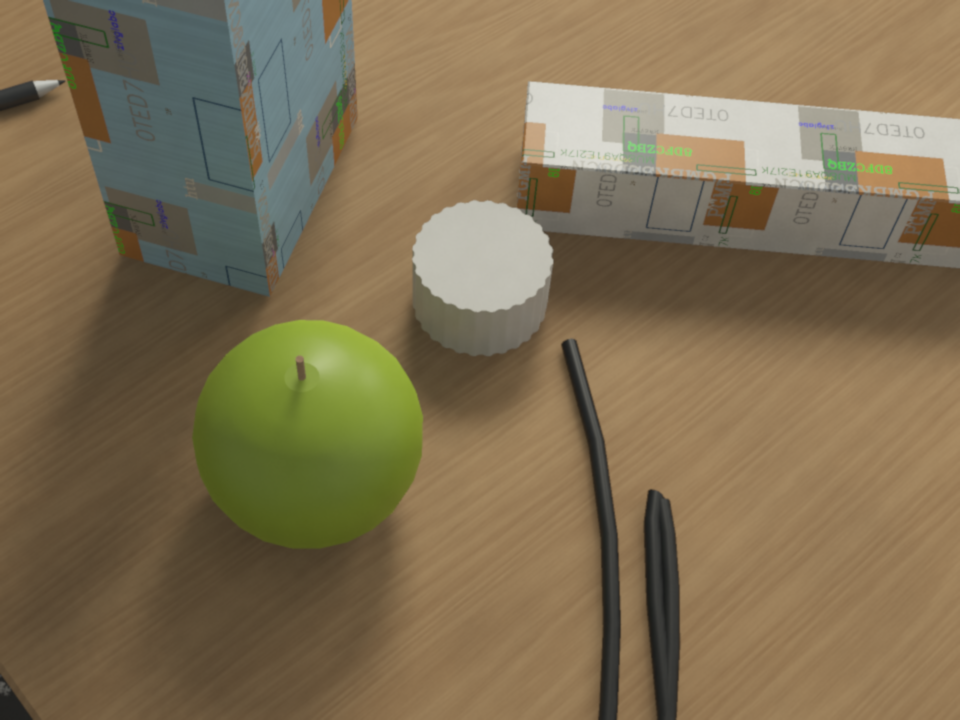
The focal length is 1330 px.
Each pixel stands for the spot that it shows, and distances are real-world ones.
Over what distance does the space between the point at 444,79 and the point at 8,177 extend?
0.185 meters

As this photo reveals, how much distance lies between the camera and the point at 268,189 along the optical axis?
46.8 centimetres

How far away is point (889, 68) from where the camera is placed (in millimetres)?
588

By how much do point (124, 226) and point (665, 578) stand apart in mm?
236

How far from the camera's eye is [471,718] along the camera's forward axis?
0.419 metres

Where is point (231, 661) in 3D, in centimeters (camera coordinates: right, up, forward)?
(-8.0, -9.7, 42.6)

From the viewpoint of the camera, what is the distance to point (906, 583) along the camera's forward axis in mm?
451

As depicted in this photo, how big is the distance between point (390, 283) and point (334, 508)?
13.0 cm

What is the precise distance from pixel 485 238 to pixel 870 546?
6.88 inches

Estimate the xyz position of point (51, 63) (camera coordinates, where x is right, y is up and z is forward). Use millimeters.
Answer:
(-184, 127, 568)

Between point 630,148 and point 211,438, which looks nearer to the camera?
point 211,438

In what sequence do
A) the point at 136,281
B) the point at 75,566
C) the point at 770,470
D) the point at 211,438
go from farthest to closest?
the point at 136,281 → the point at 770,470 → the point at 75,566 → the point at 211,438

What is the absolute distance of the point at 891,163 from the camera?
1.651 feet

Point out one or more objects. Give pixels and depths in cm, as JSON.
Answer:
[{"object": "cap", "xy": [481, 277], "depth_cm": 47.9}]

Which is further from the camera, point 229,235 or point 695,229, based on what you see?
point 695,229

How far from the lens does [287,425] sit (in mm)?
398

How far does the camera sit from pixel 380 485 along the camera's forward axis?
0.411m

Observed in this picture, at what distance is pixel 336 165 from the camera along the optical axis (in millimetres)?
543
